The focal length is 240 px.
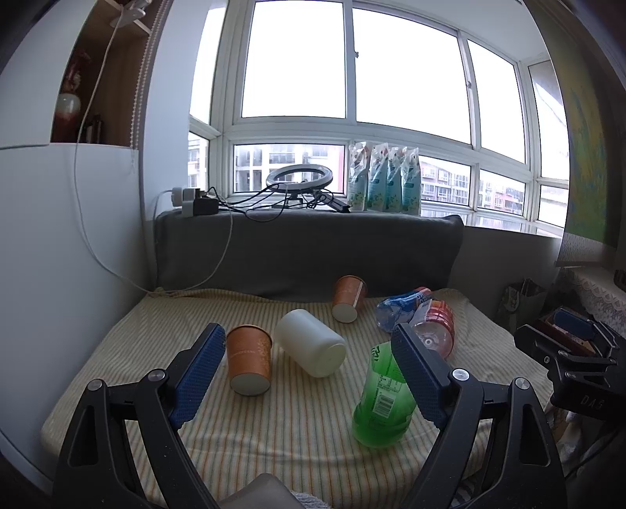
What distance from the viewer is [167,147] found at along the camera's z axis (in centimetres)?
60.2

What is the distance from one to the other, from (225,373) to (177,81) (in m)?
0.871

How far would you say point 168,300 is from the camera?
0.504 metres

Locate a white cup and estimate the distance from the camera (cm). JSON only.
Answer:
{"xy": [311, 343], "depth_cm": 30.6}

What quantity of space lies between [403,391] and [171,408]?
0.570ft

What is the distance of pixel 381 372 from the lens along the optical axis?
0.583 ft

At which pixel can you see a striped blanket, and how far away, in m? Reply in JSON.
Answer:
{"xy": [297, 423], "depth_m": 0.238}

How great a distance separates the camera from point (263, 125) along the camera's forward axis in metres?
1.130

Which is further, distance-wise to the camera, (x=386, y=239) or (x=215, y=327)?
(x=386, y=239)

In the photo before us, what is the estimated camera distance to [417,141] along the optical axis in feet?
3.922

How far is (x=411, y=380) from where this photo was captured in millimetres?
85

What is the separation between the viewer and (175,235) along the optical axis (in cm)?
54.2

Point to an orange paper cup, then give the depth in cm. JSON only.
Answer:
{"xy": [249, 360], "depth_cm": 27.3}

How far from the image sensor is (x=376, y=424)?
188 mm

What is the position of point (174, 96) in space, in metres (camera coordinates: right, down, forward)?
(-0.444, -0.542, 0.568)

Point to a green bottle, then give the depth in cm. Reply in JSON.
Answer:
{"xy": [385, 399], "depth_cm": 17.7}

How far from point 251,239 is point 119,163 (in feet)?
1.278

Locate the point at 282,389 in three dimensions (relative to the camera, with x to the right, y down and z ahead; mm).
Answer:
(-36, 175, 293)

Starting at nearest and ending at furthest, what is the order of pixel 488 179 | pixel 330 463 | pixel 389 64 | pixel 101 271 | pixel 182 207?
pixel 330 463 < pixel 101 271 < pixel 182 207 < pixel 389 64 < pixel 488 179

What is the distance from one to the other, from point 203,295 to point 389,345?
484mm

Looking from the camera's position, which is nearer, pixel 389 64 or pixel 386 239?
pixel 386 239
